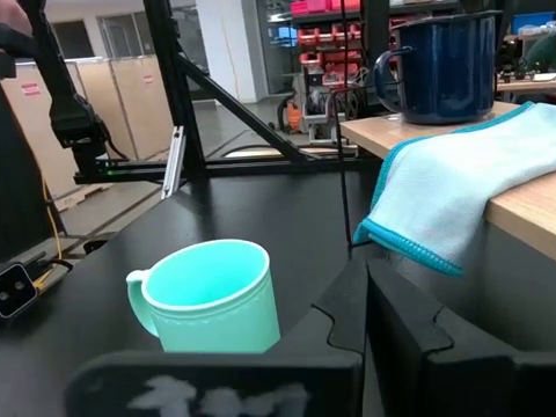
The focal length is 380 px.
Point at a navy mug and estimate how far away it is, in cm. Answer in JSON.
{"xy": [445, 51], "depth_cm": 31.3}
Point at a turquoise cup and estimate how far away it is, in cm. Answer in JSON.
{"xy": [207, 322], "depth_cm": 22.8}
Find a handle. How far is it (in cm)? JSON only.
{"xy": [403, 48], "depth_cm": 32.8}
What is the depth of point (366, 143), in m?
0.338
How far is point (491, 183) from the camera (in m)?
0.196
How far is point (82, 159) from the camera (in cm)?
80.2
